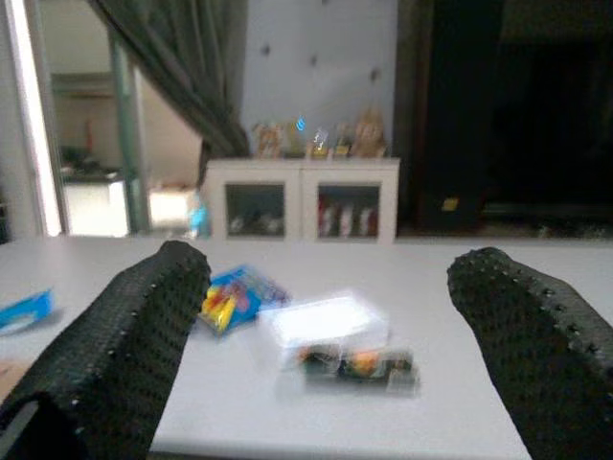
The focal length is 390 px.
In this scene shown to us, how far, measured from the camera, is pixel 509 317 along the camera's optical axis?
80 mm

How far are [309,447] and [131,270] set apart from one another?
0.275 meters

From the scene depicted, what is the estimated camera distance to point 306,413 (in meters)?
0.332

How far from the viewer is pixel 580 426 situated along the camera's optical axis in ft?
0.200

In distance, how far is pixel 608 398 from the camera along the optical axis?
5.6cm

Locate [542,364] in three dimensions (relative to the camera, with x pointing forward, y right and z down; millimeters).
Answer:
(69, 43, 25)

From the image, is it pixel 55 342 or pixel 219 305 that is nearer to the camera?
pixel 55 342

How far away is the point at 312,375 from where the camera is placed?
0.375 metres

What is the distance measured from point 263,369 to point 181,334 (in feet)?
1.088

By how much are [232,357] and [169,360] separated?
36.1 centimetres

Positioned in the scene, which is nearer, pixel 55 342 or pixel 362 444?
pixel 55 342

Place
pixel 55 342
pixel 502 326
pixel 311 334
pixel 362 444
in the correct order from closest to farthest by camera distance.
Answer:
pixel 55 342
pixel 502 326
pixel 362 444
pixel 311 334

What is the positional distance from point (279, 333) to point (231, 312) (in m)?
0.073

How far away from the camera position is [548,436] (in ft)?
0.225

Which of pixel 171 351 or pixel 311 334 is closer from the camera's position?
pixel 171 351

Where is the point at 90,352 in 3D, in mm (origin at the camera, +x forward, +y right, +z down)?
(58, -32, 19)

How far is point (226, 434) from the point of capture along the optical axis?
31.3 cm

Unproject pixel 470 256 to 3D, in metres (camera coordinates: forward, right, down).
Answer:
(0.097, 0.042, 0.008)

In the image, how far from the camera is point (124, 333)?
0.062 meters

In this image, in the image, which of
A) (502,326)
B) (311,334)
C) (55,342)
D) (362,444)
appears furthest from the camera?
(311,334)

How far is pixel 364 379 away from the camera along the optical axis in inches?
14.37

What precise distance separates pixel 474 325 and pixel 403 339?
38.4 centimetres

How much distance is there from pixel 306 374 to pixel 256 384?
50mm
